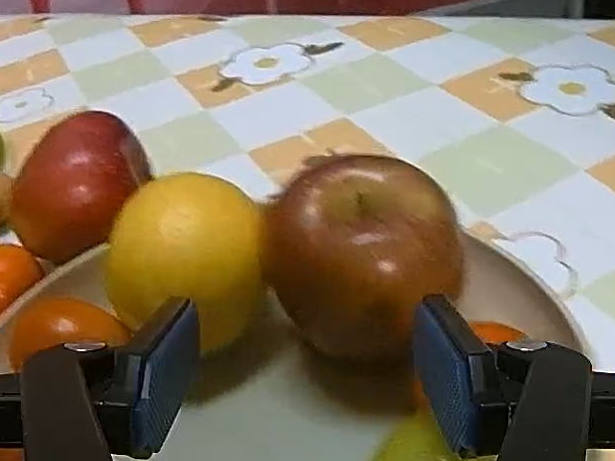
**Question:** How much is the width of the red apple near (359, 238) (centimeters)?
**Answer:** ~6 cm

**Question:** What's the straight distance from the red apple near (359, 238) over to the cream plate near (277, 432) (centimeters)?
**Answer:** ~6 cm

